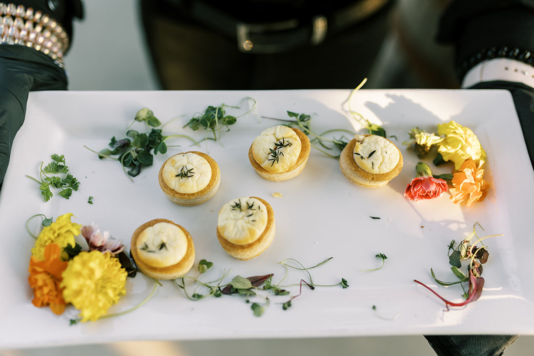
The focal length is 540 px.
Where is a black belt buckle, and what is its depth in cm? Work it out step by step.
Position in the image: (279, 35)
Edges: (237, 40), (325, 30)
Size in the image = √((325 − 237)² + (40 − 30)²) = 89 px
Actual size ≈ 8.8 cm
Depth = focal length × actual size / size in the image = 540 × 8.8 / 89 = 53.4 cm
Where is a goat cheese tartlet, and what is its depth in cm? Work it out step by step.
Position in the image: (163, 249)
Edges: (133, 233), (192, 265)
Size in the image = √((192 − 133)² + (265 − 233)²) = 67 px
Actual size ≈ 4.5 cm
Depth = focal length × actual size / size in the image = 540 × 4.5 / 67 = 36.3 cm
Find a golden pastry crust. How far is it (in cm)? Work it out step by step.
Position in the image: (164, 270)
Edges: (131, 240), (191, 268)
Size in the image = √((191 − 131)² + (268 − 240)²) = 66 px
Actual size ≈ 4.4 cm
Depth = focal length × actual size / size in the image = 540 × 4.4 / 66 = 36.0 cm
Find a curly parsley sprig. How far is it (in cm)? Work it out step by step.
Position in the image: (57, 180)
Edges: (43, 161), (69, 197)
Size in the image = √((69 − 43)² + (197 − 161)²) = 44 px
Actual size ≈ 3.3 cm
Depth = focal length × actual size / size in the image = 540 × 3.3 / 44 = 40.5 cm
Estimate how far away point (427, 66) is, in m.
0.707
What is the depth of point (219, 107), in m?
0.428
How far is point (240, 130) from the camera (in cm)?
43.1
